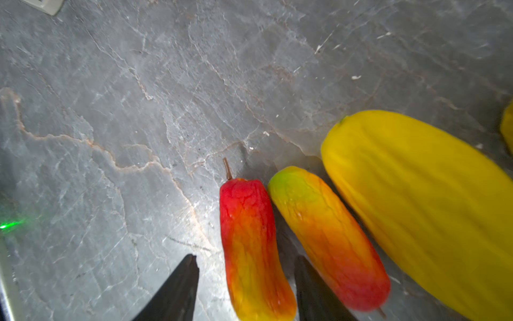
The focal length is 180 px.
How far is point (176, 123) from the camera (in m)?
0.149
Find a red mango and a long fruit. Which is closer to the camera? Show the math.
Red mango: pixel (250, 222), depth ≈ 10.0 cm
Long fruit: pixel (416, 208), depth ≈ 7.8 cm
Depths: 7.8 < 10.0
Answer: long fruit
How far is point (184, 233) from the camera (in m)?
0.143
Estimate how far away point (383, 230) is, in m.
0.088
